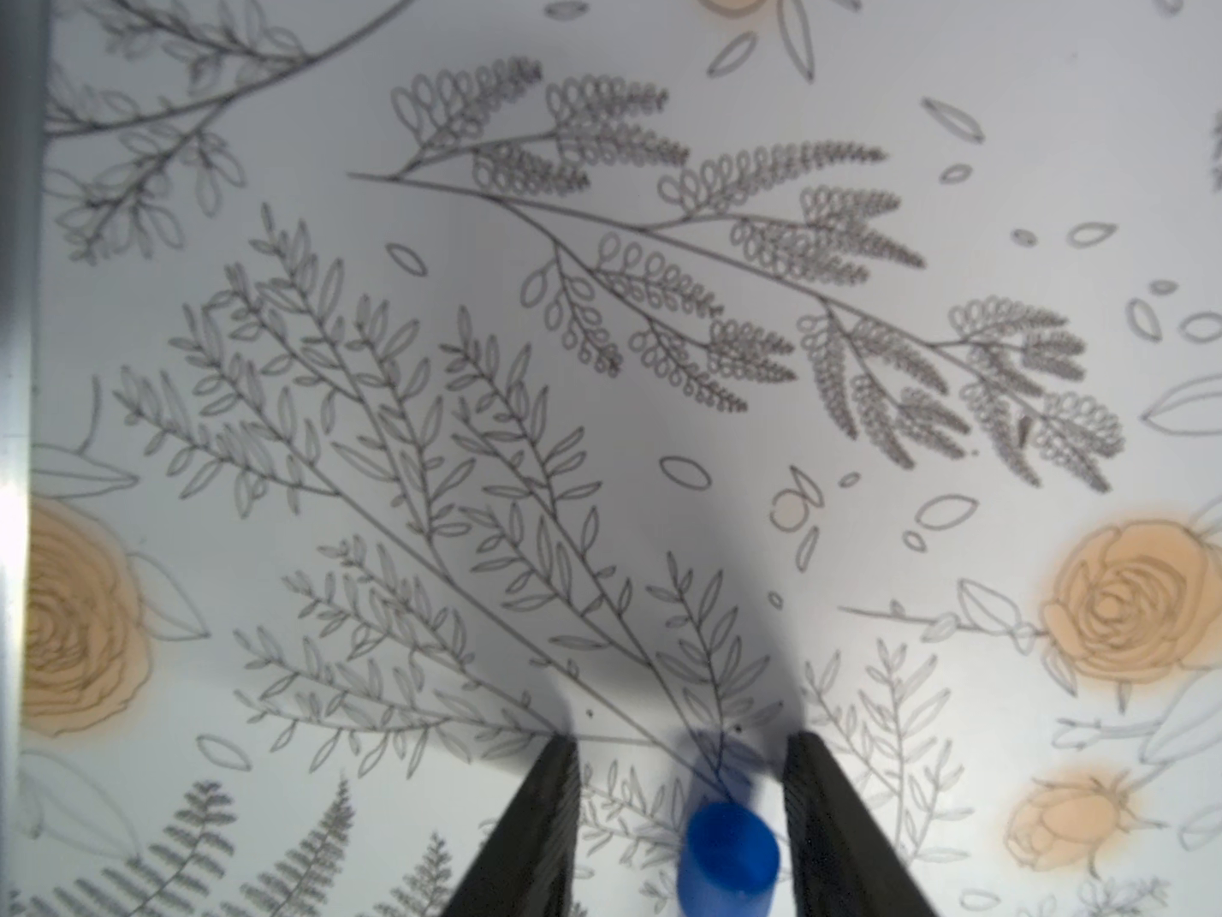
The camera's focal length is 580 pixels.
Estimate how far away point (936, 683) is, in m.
0.09
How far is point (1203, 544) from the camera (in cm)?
8.8
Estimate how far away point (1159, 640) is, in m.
0.09
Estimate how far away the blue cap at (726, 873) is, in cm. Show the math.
Physical span ≈ 1.5 cm
Edge pixels: (679, 862), (774, 884)
Span in the image = √((774 - 679)² + (884 - 862)²) = 98 px
Distance from the camera = focal length × physical span / span in the image = 580 × 1.5 / 98 = 8.9 cm
